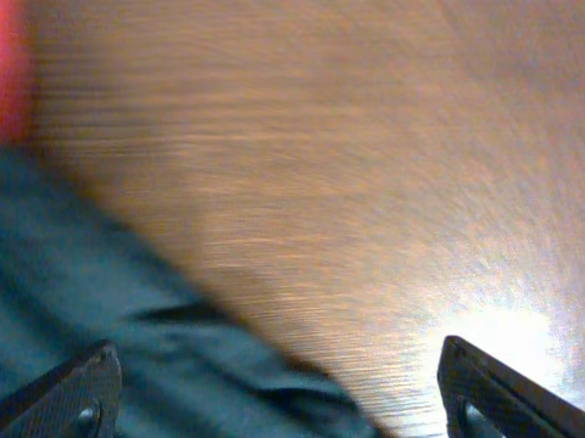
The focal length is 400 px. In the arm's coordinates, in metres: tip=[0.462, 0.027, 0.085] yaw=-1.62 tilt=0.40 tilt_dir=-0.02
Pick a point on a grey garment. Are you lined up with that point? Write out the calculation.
Grey garment: pixel (28, 280)
Going straight down, the gripper lands at: (282, 278)
Gap right in the image ≈ -0.103 m
Gap up in the image ≈ 0.003 m
Image right, in the arm's axes = (cos(yaw), sin(yaw)) = (cos(-1.62), sin(-1.62)) = (-0.049, -0.999)
Image up, in the arm's axes = (-sin(yaw), cos(yaw)) = (0.999, -0.049)
Move = gap right * image right + gap up * image up = -0.103 * (-0.049, -0.999) + 0.003 * (0.999, -0.049) = (0.008, 0.103) m
Goal = tip + move = (0.462, 0.027) + (0.008, 0.103) = (0.470, 0.130) m
Length of the move = sqrt(0.008^2 + 0.103^2) = 0.103 m
Lined up (within 0.02 m)? 0.103 >= 0.02, so no
